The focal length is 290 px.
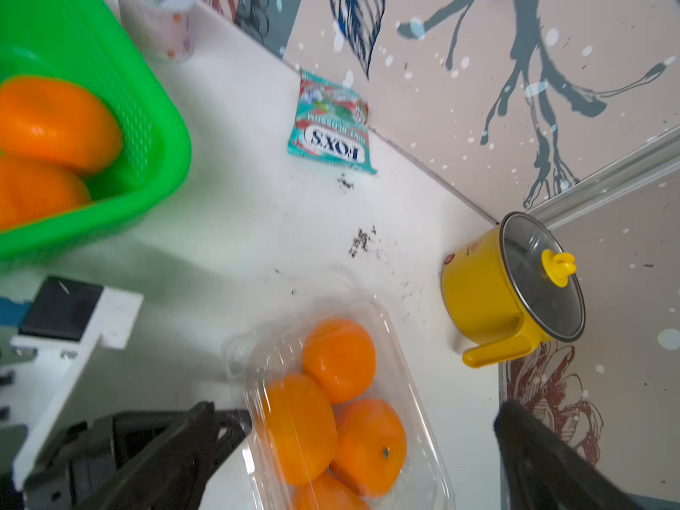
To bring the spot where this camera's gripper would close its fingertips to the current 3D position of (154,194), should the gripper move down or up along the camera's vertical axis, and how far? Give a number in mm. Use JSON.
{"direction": "up", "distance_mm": 90}

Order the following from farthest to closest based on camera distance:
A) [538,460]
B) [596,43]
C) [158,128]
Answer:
[596,43], [158,128], [538,460]

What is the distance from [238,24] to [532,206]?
2.093ft

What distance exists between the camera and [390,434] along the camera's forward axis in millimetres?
258

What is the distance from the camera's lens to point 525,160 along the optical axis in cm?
51.0

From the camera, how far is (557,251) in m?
0.41

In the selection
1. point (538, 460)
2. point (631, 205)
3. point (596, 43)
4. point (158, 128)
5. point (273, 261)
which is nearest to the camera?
point (538, 460)

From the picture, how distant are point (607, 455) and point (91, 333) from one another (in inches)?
20.50

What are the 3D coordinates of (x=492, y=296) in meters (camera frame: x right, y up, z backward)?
(0.195, -0.048, -0.353)

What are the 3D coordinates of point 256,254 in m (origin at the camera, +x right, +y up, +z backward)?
(-0.093, 0.001, -0.330)

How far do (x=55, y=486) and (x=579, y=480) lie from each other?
19.0 cm

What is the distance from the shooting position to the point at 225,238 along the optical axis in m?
0.32

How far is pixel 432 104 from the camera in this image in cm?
49.0

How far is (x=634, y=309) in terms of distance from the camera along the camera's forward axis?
0.36 metres

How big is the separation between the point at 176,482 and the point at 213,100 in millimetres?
403

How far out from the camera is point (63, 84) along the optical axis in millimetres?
239

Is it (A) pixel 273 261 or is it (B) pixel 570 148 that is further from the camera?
(B) pixel 570 148

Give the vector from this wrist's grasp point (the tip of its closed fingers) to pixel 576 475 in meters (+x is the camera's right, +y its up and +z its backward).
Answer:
(0.046, 0.004, 0.035)

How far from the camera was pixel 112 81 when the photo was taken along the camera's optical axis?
25.1 cm

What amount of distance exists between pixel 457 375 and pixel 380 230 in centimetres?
22.4

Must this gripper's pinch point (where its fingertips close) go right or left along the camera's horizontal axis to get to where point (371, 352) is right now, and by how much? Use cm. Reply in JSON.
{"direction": "right", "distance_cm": 2.6}

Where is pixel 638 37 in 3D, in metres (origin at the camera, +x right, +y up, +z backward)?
(0.391, 0.266, -0.345)

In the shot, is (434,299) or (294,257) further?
(434,299)

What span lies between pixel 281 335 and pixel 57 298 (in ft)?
0.59

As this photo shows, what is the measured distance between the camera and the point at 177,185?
0.23 meters

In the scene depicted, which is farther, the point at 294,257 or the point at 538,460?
the point at 294,257

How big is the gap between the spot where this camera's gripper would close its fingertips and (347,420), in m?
0.18
